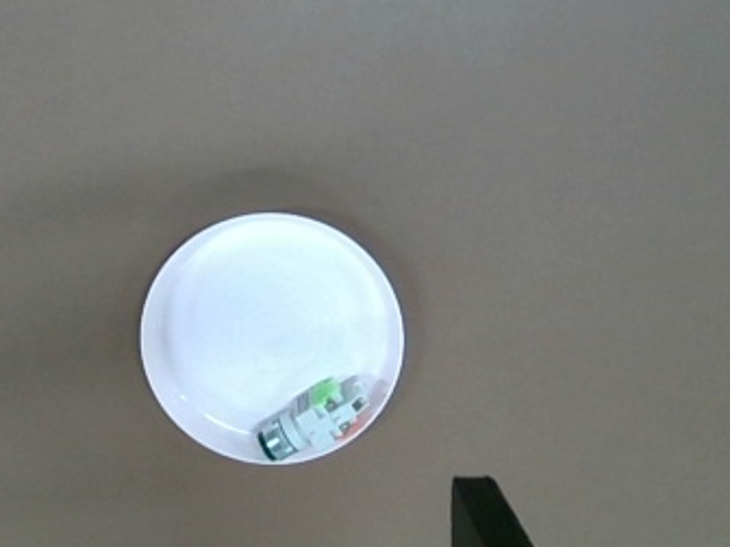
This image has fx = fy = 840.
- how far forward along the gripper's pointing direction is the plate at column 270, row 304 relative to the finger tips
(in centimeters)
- 43.0 cm forward.
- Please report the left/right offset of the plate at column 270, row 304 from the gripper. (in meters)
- 0.023 m right, approximately.
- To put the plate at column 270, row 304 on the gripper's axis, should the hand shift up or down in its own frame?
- Move down.
